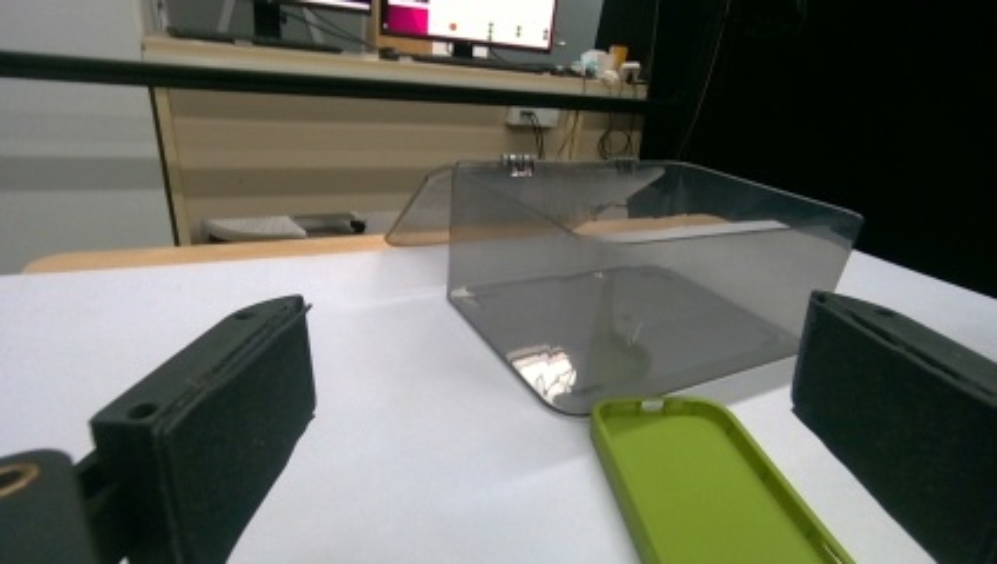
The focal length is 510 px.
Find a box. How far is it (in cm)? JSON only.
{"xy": [638, 269], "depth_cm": 23.7}
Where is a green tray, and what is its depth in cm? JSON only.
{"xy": [711, 506], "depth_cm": 21.7}
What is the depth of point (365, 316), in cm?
34.3
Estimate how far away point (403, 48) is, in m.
1.74
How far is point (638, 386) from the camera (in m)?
0.28
